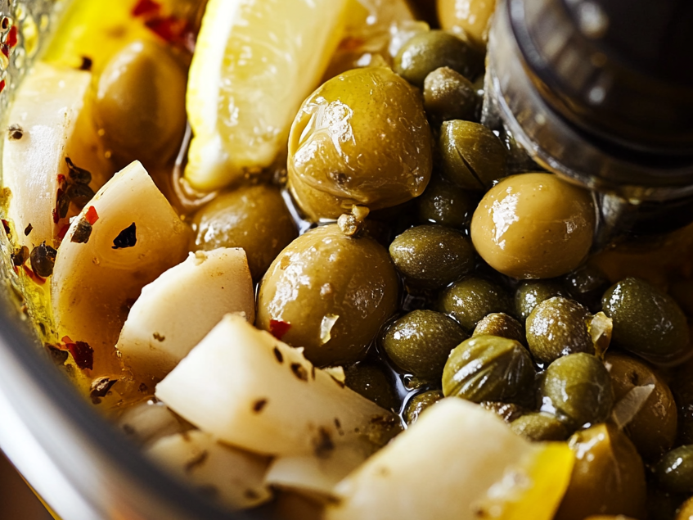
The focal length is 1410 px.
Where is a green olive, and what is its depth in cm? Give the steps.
Position in the image: (358, 144)
Opposite edges: (300, 206), (412, 87)
Size in pixels = √((412 - 300)² + (206 - 87)²) = 163 px
Physical size ≈ 2.3 cm
Distance from the camera = focal length · physical size / size in pixels = 1410 · 2.3 / 163 = 19.9 cm
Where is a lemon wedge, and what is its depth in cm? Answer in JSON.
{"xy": [282, 33], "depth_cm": 21.7}
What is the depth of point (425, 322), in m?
0.19
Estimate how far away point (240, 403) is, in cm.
17.1
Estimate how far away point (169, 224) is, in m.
0.20
